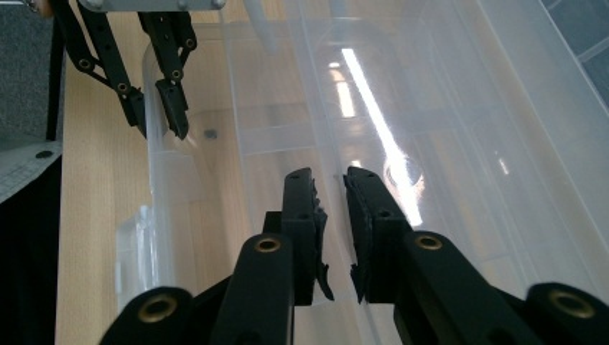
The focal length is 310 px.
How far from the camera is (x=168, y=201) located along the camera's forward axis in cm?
19.3

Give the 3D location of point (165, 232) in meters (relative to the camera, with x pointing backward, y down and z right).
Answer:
(-0.184, 0.035, -0.081)

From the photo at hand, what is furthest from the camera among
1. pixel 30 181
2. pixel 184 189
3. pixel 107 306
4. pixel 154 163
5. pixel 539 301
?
pixel 30 181

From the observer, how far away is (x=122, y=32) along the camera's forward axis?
1.087 feet

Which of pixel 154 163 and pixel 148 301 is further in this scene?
pixel 154 163

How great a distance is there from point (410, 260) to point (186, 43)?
200mm

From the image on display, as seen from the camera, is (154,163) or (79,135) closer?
(154,163)

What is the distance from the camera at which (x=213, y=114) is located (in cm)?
31.6

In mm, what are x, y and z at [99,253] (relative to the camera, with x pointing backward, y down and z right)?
(-250, 65, -165)

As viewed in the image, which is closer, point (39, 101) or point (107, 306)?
point (107, 306)

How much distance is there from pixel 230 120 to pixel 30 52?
43.09 inches

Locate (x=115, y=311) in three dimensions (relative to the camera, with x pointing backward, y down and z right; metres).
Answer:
(-0.238, 0.106, -0.144)

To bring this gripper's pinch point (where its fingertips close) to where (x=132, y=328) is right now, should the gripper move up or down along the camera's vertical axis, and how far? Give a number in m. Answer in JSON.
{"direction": "down", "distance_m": 0.018}

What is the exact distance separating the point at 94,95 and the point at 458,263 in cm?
34.6

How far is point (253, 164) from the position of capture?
30.3cm

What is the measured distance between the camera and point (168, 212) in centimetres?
19.0

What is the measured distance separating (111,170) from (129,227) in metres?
0.096

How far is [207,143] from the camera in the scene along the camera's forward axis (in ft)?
0.995

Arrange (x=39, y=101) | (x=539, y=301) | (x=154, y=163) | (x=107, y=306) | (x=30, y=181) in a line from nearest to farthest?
(x=539, y=301), (x=154, y=163), (x=107, y=306), (x=30, y=181), (x=39, y=101)

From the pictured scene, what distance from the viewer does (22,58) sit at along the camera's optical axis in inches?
38.43

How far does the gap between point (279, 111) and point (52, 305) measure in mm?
285

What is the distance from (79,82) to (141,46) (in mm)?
71

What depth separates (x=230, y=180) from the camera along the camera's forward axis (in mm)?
293

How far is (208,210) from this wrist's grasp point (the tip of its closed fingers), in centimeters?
19.3

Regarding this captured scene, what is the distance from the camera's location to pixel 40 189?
1.065 ft

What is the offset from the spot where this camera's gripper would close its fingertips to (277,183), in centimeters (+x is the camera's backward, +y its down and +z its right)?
(-18.8, 0.1, -3.3)

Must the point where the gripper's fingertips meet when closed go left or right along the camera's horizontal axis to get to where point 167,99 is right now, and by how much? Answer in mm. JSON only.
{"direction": "left", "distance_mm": 100}
